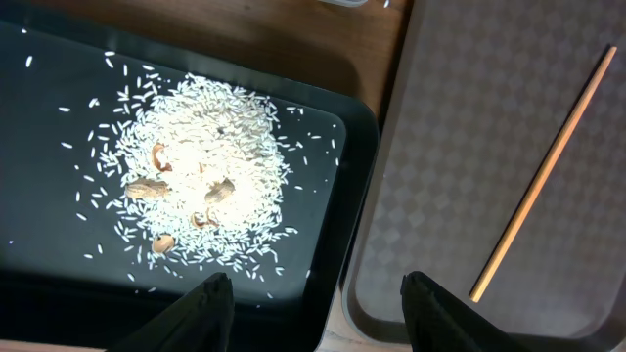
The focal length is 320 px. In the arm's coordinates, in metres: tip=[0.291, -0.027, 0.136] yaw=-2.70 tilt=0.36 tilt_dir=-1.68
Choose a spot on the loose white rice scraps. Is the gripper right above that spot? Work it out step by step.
Loose white rice scraps: pixel (204, 186)
Where the gripper would land: (277, 194)
Offset right in the image: about -0.049 m
Offset up in the image: about 0.008 m
Image right, in the arm's axes = (cos(yaw), sin(yaw)) = (cos(-2.70), sin(-2.70)) = (-0.904, -0.427)
Image up, in the arm's axes = (-sin(yaw), cos(yaw)) = (0.427, -0.904)
Move = offset right * image right + offset up * image up = -0.049 * (-0.904, -0.427) + 0.008 * (0.427, -0.904) = (0.048, 0.014) m
Goal = tip + move = (0.291, -0.027) + (0.048, 0.014) = (0.339, -0.013) m
Length of the move = sqrt(0.048^2 + 0.014^2) = 0.050 m
Lined up (within 0.02 m)? 0.050 >= 0.02, so no
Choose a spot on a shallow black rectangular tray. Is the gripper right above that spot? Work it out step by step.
Shallow black rectangular tray: pixel (59, 284)
Where the gripper would land: (277, 194)
Offset right in the image: about -0.150 m
Offset up in the image: about -0.061 m
Image right, in the arm's axes = (cos(yaw), sin(yaw)) = (cos(-2.70), sin(-2.70)) = (-0.904, -0.427)
Image up, in the arm's axes = (-sin(yaw), cos(yaw)) = (0.427, -0.904)
Move = offset right * image right + offset up * image up = -0.150 * (-0.904, -0.427) + (-0.061) * (0.427, -0.904) = (0.110, 0.119) m
Goal = tip + move = (0.291, -0.027) + (0.110, 0.119) = (0.401, 0.092) m
Length of the move = sqrt(0.110^2 + 0.119^2) = 0.162 m
Lined up (within 0.02 m)? 0.162 >= 0.02, so no
